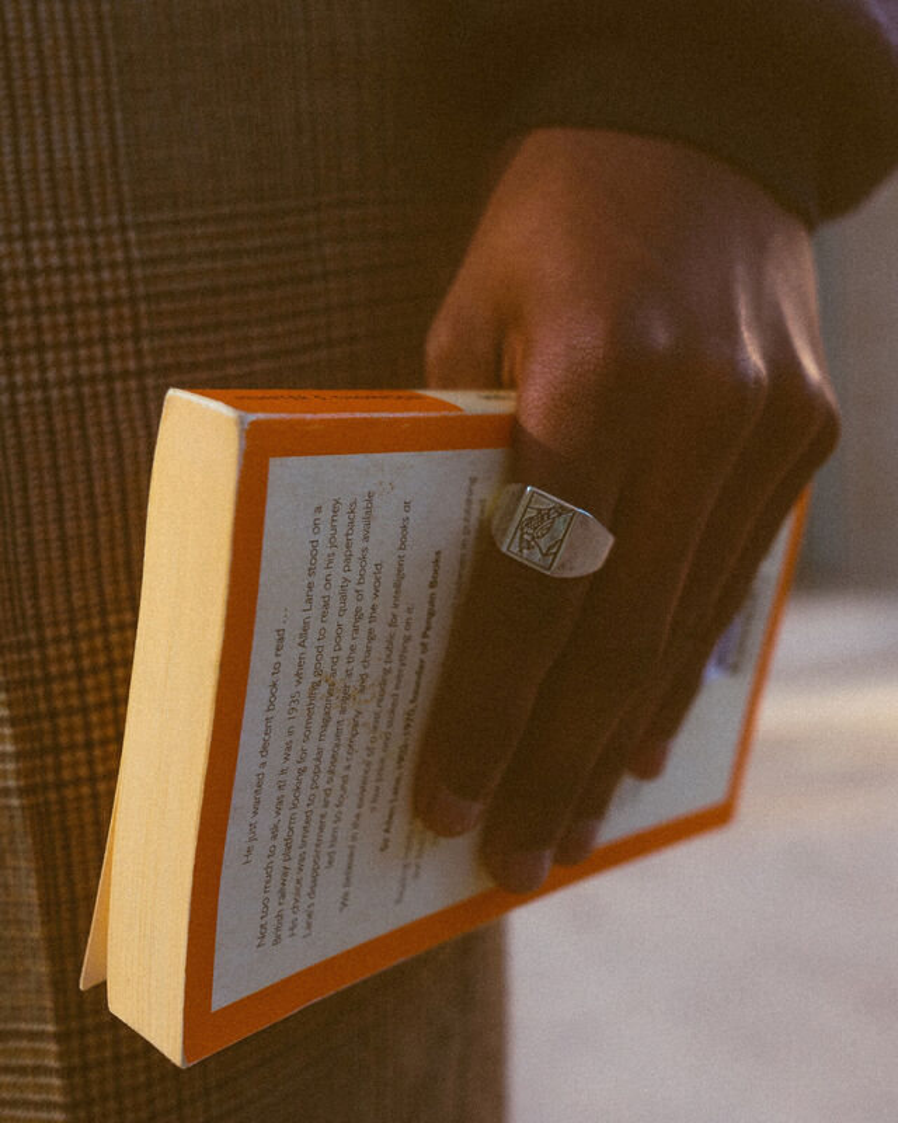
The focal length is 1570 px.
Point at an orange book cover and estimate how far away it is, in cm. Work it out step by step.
Location: (364, 705)
Edge pixels: (274, 1019), (470, 396)
Size in the image = √((470 - 274)² + (1019 - 396)²) = 653 px
Actual size ≈ 12.7 cm
Distance = focal length · actual size / size in the image = 1570 · 12.7 / 653 = 30.5 cm
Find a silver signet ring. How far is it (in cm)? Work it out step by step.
Location: (547, 532)
Edge pixels: (494, 507), (605, 557)
Size in the image = √((605 - 494)² + (557 - 507)²) = 122 px
Actual size ≈ 2.4 cm
Distance = focal length · actual size / size in the image = 1570 · 2.4 / 122 = 30.9 cm
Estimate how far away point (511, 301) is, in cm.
31.6
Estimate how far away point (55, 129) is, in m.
0.29
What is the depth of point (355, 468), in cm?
28.7
